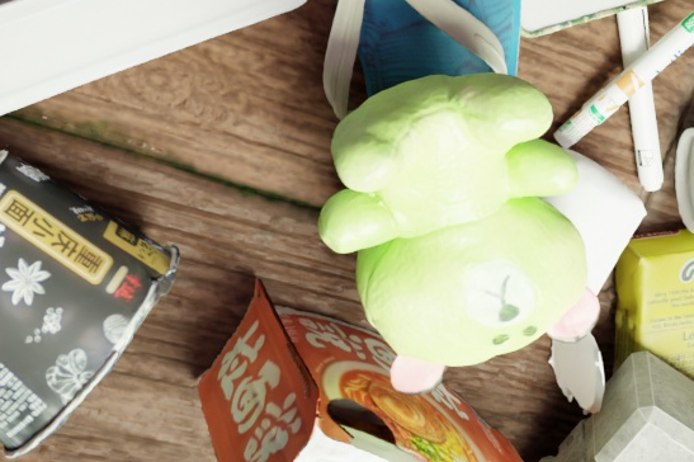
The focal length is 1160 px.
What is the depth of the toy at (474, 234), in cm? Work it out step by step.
Edge pixels: (404, 82), (499, 356)
True span ≈ 16.2 cm
Span in pixels = √((499 - 404)² + (356 - 82)²) = 290 px
Distance from the camera = focal length × true span / span in pixels = 1160 × 16.2 / 290 = 64.8 cm
